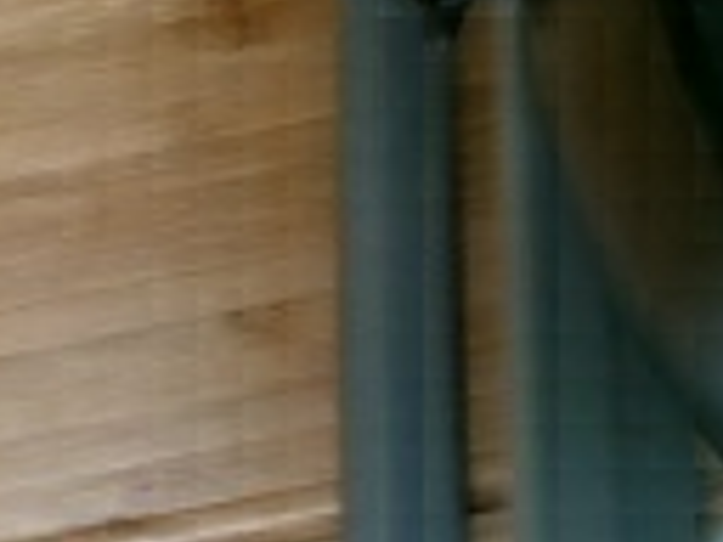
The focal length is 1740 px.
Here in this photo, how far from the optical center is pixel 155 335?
28.1 cm

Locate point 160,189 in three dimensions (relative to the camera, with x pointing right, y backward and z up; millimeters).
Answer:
(-33, -286, 14)

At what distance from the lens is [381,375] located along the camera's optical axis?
26.8cm

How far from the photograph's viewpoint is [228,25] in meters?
0.292

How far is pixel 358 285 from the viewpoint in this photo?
275 mm

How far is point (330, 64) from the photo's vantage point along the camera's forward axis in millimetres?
290

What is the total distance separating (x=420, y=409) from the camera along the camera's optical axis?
0.266 metres

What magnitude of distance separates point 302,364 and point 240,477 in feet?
0.068

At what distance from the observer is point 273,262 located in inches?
11.16

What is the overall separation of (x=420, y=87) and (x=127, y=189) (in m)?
0.051

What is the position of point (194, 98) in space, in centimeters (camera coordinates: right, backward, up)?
(-2.8, -28.9, 2.9)

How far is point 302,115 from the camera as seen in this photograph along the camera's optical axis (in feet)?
0.945

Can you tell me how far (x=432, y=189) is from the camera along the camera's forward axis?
0.273 meters

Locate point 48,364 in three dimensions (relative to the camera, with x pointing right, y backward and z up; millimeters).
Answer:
(-51, -281, -15)
